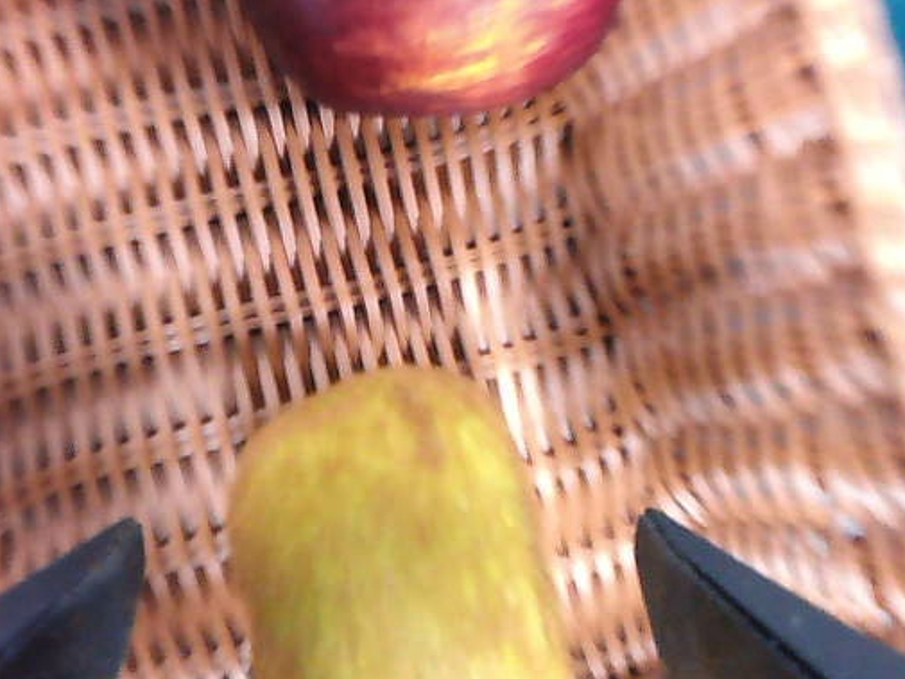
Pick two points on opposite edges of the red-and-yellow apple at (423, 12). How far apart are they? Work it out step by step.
Actual size ≈ 6.0 cm
Edge pixels: (246, 12), (615, 12)
Size in the image = 615 − 246 = 369 px
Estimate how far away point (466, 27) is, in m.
0.122
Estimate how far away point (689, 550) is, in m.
0.106
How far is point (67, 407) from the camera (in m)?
0.163
